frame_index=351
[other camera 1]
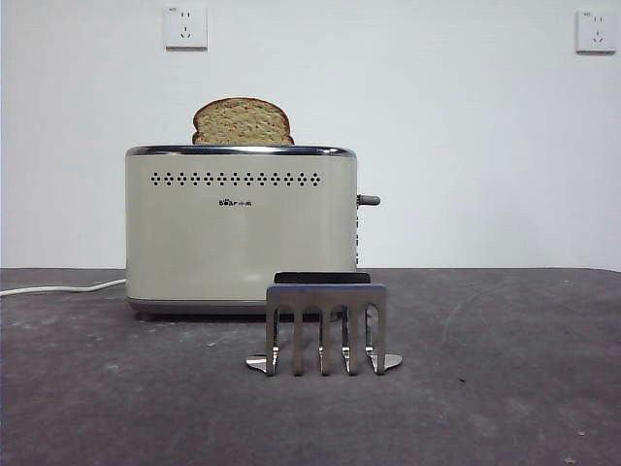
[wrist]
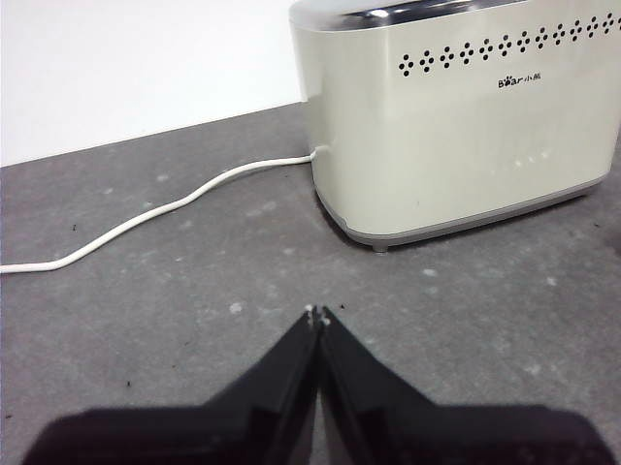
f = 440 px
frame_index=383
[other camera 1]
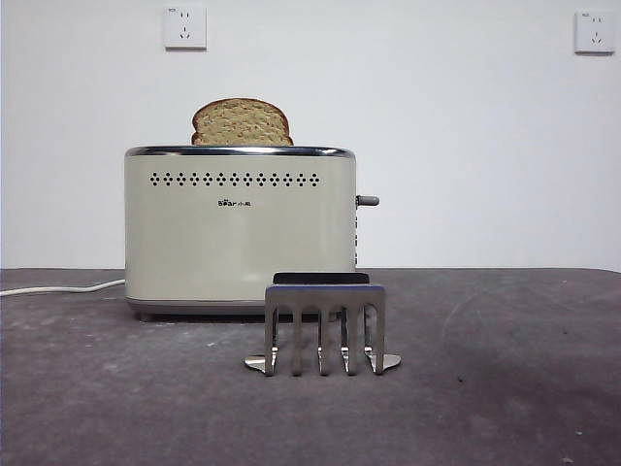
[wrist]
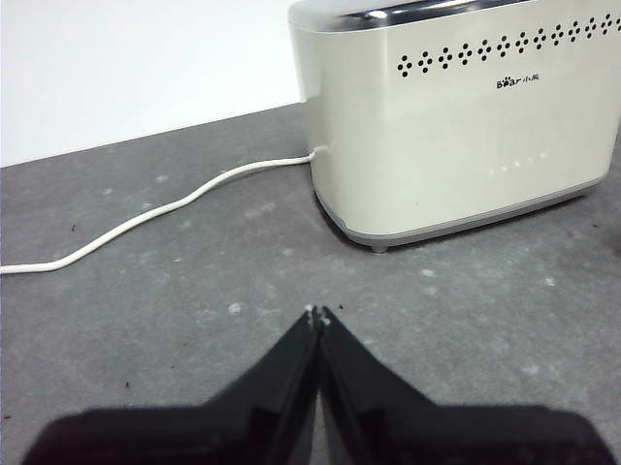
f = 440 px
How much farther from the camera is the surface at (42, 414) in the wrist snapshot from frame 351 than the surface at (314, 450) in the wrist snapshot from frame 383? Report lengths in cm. 4
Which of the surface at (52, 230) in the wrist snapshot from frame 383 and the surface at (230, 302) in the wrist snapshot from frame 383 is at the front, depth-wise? surface at (230, 302) in the wrist snapshot from frame 383
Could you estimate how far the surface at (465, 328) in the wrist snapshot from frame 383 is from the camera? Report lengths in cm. 28
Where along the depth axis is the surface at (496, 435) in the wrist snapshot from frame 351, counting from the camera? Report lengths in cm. 5
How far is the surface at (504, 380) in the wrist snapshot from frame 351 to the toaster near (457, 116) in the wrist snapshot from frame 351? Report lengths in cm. 17
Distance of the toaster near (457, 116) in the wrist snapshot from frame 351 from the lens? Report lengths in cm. 29
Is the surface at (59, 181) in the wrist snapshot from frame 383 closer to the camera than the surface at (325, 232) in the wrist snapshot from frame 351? No
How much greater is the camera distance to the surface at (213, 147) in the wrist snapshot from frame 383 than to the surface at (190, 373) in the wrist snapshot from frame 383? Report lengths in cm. 33
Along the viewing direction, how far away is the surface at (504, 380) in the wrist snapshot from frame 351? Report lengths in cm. 24
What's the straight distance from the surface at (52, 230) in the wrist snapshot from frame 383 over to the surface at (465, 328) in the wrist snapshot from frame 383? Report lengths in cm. 42
